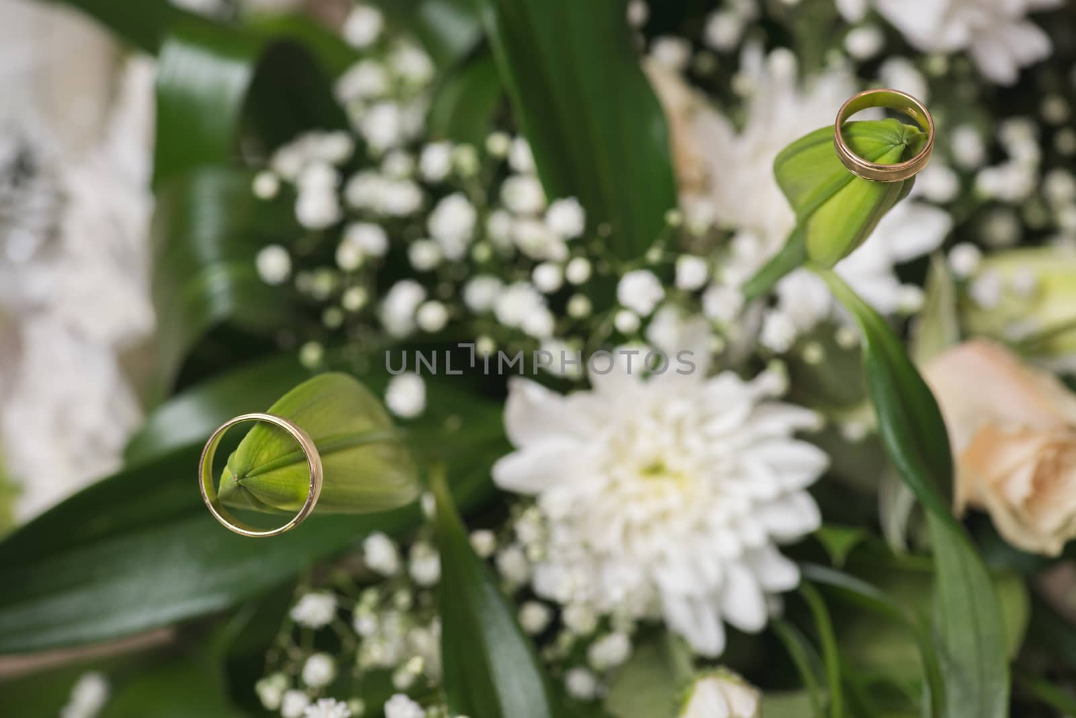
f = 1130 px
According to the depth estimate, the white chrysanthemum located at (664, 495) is 24cm from the camera.
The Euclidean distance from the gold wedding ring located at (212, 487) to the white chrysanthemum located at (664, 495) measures 10cm.
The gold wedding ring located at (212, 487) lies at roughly 17cm from the camera.
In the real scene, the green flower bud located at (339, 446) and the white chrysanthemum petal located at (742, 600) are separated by 10cm, point to point.
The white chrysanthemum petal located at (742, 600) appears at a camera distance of 23cm.
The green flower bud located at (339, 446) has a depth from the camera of 19cm.
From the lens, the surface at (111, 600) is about 24cm away.
